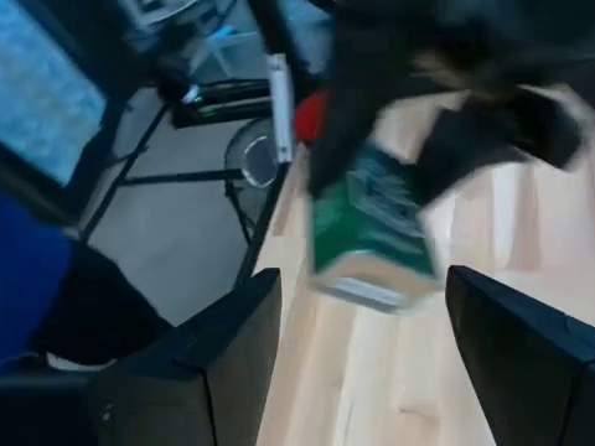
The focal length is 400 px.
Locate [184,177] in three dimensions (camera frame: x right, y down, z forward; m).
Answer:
(-0.584, -0.237, 2.164)

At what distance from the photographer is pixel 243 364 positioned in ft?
0.250

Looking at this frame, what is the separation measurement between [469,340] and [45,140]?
2.442 meters

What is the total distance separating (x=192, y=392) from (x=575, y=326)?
6.4cm

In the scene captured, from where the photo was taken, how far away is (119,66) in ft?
9.124

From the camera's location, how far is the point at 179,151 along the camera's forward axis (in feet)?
7.656

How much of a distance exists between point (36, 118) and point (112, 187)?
1.589 ft

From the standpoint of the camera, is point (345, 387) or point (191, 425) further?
point (345, 387)

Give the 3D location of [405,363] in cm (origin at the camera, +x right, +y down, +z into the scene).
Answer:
(10.0, 12.9, 36.5)

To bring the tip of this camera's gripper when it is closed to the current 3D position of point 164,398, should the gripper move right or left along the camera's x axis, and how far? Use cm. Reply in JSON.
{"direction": "left", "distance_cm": 3.6}

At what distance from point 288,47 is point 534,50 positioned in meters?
0.472

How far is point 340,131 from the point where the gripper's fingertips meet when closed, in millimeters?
86

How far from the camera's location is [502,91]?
7.23 inches

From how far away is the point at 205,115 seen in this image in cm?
74.0

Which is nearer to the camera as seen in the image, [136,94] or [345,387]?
[345,387]

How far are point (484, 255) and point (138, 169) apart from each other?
7.538 feet

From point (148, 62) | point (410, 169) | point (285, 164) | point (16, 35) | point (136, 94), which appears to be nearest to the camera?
point (410, 169)

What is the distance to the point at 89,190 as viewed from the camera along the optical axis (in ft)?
7.654

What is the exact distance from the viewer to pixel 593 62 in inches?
5.00

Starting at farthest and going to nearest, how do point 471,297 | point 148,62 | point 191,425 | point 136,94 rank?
point 136,94 → point 148,62 → point 471,297 → point 191,425

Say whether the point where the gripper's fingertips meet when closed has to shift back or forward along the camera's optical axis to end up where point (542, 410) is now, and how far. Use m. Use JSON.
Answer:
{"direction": "back", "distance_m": 0.044}

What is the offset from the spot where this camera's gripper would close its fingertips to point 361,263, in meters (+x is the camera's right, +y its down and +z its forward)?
(0.004, -0.003, 0.042)

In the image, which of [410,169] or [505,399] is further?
[410,169]

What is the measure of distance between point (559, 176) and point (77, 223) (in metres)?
2.303

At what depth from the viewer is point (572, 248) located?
1.189 feet

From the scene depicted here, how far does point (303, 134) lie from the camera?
528 mm

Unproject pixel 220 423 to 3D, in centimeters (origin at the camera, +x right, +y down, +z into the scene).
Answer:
(-1.2, 3.2, 6.6)
